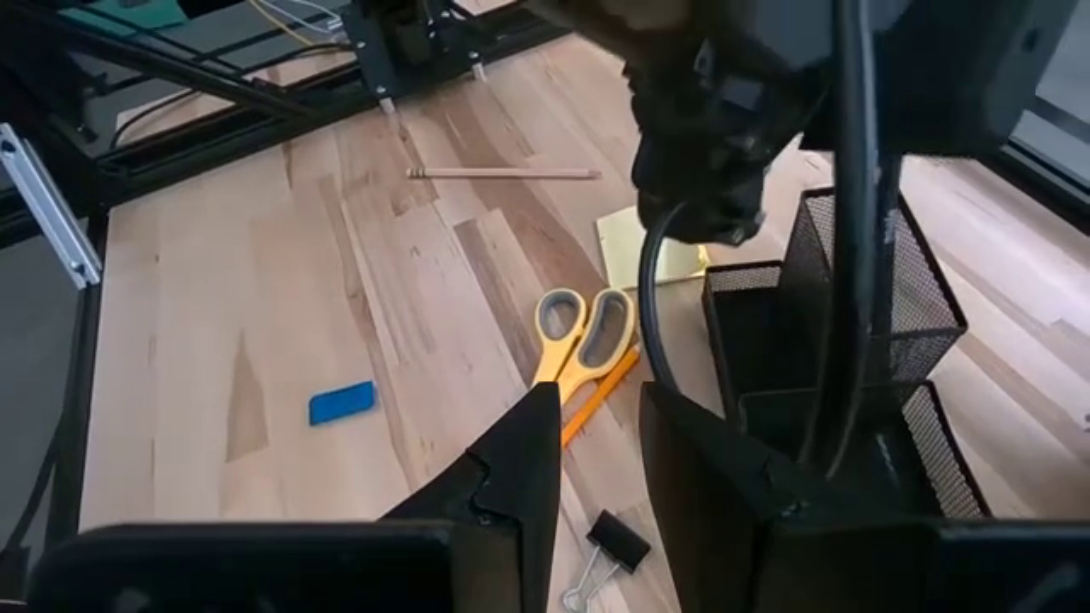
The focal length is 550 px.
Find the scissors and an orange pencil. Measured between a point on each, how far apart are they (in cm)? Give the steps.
Scissors: at (569, 365), depth ≈ 37.5 cm
Orange pencil: at (607, 385), depth ≈ 36.8 cm
Gap in the image plane ≈ 2.8 cm
Depth gap = 37.5 - 36.8 = 0.7 cm
Straight-line distance = sqrt(gap in the image plane^2 + depth gap^2) = sqrt(2.8^2 + 0.7^2) = 2.9 cm
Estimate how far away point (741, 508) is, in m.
0.062
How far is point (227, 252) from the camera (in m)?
0.500
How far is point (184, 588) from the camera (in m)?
0.035
